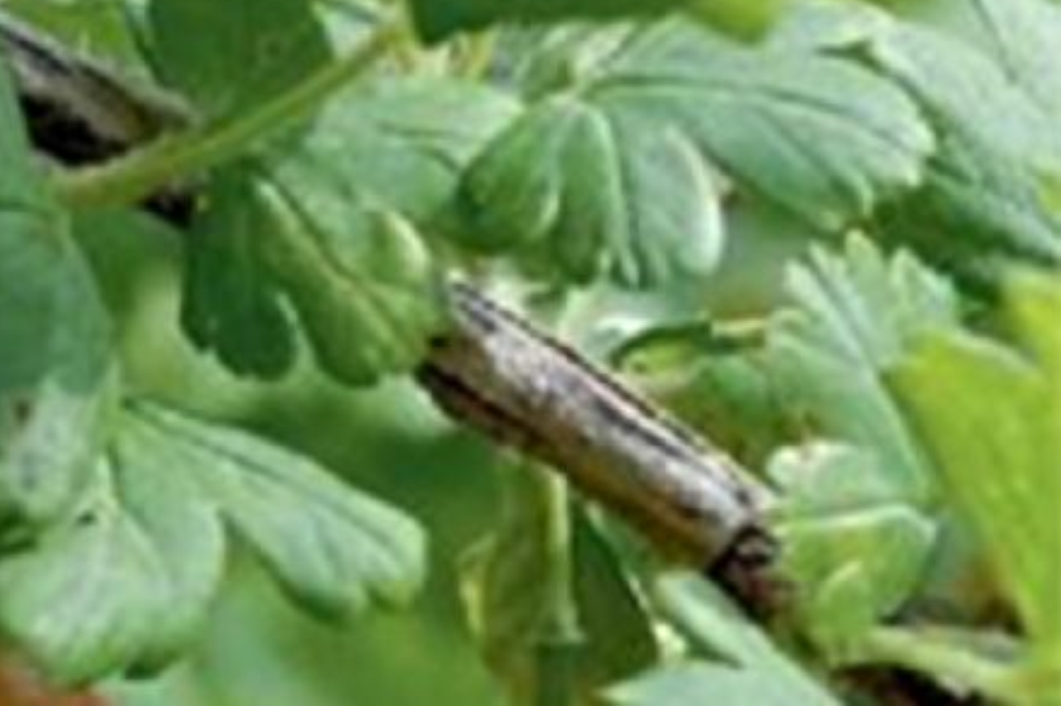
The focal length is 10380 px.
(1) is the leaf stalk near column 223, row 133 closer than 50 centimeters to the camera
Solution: yep
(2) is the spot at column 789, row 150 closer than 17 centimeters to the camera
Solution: nope
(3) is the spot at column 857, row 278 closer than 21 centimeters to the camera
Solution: nope
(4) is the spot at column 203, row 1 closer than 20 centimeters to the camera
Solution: nope
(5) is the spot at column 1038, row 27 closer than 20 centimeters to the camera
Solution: nope
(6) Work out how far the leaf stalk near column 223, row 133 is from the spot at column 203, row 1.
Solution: around 0.007 meters
